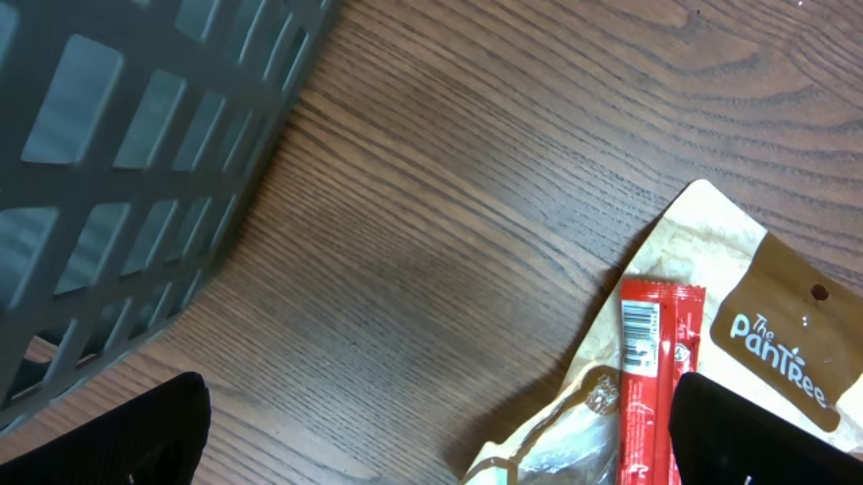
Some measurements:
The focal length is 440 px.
**Question:** Starting from the middle of the photo, should the arm slide right or left to touch the bag @ x=755, y=310?
**Answer:** right

**Question:** Suppose the bag @ x=755, y=310 gets flicked horizontally so it crosses the whole picture before leaving. Does it go left or right?
**Answer:** left

**Question:** If you read the photo like a line of English text, does the red packet @ x=647, y=391 come before or after the middle?
**Answer:** after

